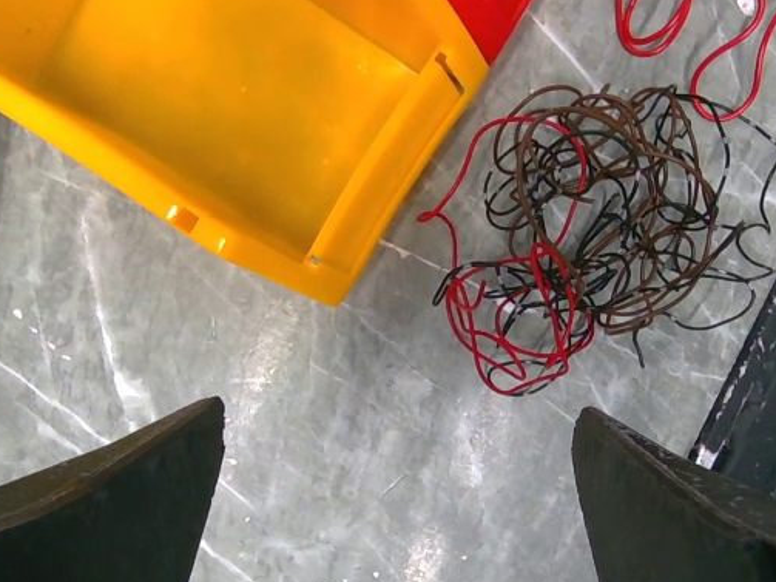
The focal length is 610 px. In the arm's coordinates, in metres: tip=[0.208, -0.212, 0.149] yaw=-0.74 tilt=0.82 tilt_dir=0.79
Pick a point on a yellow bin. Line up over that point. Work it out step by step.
Yellow bin: at (270, 108)
Where the gripper would land: (398, 364)
Offset right in the image ~ -0.059 m
Offset up in the image ~ 0.117 m
Image right, in the arm's axes = (cos(yaw), sin(yaw)) = (cos(-0.74), sin(-0.74)) = (0.738, -0.674)
Image up, in the arm's axes = (-sin(yaw), cos(yaw)) = (0.674, 0.738)
Move = offset right * image right + offset up * image up = -0.059 * (0.738, -0.674) + 0.117 * (0.674, 0.738) = (0.035, 0.126) m
Target = tip + move = (0.208, -0.212) + (0.035, 0.126) = (0.243, -0.086) m
Distance to move = sqrt(0.035**2 + 0.126**2) = 0.131 m
Lined up already (within 0.02 m)? 0.131 >= 0.02, so no
